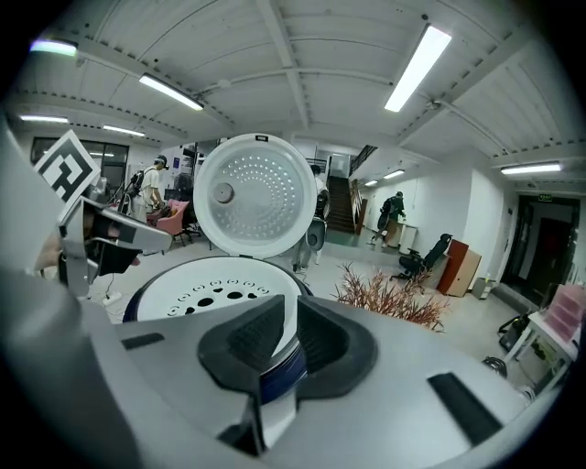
Is the surface at (278, 122) farther from the camera than the surface at (280, 169), or is it the other way around?
surface at (278, 122)

Tell me the distance between the surface at (189, 248) and the surface at (300, 268). (Unit: feet)
6.9

Determine whether the surface at (189, 248) or the surface at (301, 125) is closer to the camera.
surface at (189, 248)

Give me the depth of the surface at (300, 268). (Unit: feet)
7.3

the surface at (294, 127) further than 4 feet from cam
Yes

Estimate how far from the lens the surface at (326, 266) is. (Unit: feet)
8.1

What's the distance between the surface at (326, 266) and the surface at (301, 125)? (Unit: feet)
9.8

